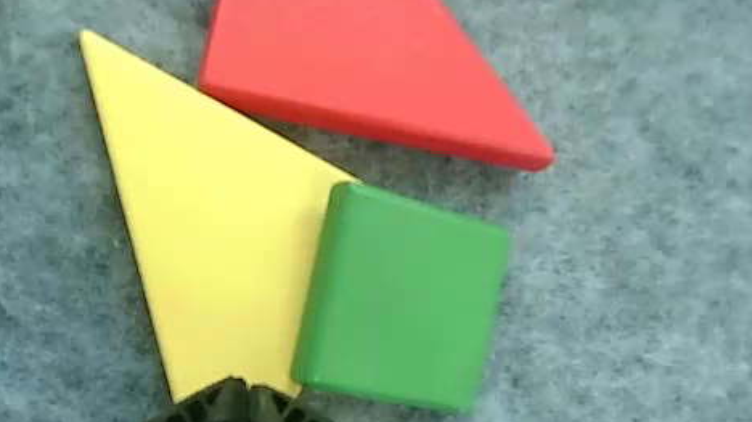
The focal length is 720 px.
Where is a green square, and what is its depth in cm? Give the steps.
Location: (404, 299)
Edges: (381, 401), (423, 205)
Span in the image = √((423 - 381)² + (401 - 205)²) = 200 px
True span ≈ 3.4 cm
Distance = focal length × true span / span in the image = 720 × 3.4 / 200 = 12.2 cm
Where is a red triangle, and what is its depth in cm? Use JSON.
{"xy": [341, 13], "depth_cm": 13.6}
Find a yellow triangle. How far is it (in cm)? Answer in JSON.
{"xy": [214, 231], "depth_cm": 12.8}
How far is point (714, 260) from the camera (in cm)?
14.4
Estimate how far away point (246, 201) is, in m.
0.13
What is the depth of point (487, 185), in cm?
14.2
